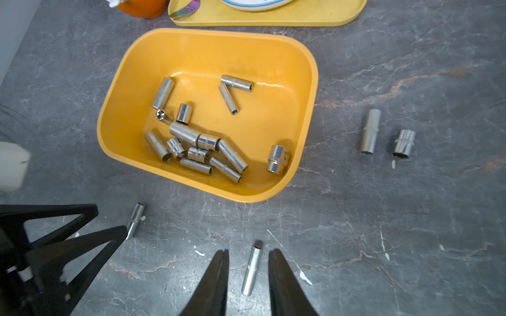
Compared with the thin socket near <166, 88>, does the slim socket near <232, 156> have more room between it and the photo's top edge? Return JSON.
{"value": "yes"}

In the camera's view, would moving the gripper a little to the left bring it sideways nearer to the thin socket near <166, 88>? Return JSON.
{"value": "yes"}

